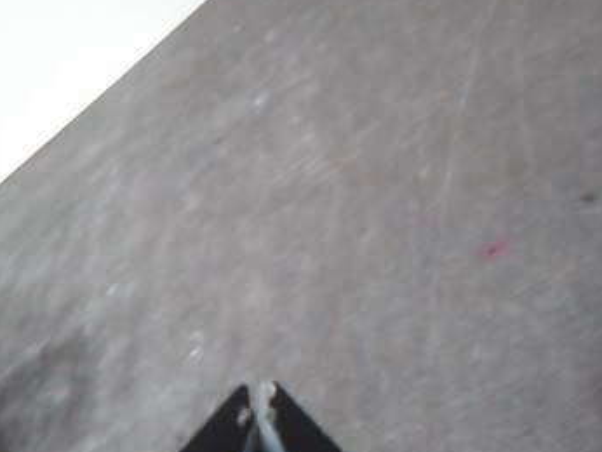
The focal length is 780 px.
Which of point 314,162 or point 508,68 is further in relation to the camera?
point 314,162

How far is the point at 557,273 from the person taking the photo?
0.266 meters

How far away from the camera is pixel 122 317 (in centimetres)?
45.3

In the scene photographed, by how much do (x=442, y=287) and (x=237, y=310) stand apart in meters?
0.118

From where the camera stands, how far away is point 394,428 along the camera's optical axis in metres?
0.269

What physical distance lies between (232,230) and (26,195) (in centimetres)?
38.9

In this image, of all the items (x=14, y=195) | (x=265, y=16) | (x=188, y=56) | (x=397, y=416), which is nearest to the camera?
(x=397, y=416)

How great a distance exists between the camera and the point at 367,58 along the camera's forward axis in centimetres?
45.5

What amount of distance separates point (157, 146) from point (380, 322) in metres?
0.334

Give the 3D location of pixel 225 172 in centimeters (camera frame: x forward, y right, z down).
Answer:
(48.3, -4.7, -3.3)

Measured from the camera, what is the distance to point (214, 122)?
1.792 feet

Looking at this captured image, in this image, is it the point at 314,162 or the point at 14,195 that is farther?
the point at 14,195

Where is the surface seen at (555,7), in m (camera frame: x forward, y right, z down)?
(0.364, 0.114, -0.098)

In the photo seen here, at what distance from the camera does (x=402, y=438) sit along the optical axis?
0.264 meters

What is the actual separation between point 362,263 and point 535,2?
151 millimetres

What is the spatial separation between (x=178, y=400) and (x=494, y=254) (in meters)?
0.163

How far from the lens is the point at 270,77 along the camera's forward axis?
53.1cm

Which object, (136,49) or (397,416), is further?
(136,49)

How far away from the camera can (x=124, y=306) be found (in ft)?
1.506

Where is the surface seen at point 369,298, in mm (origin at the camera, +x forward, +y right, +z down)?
(319, 28, 29)

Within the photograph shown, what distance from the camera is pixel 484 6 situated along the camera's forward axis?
15.98 inches

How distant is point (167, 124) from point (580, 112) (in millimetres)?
369

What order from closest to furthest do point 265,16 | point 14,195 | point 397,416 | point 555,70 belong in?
point 397,416 → point 555,70 → point 265,16 → point 14,195
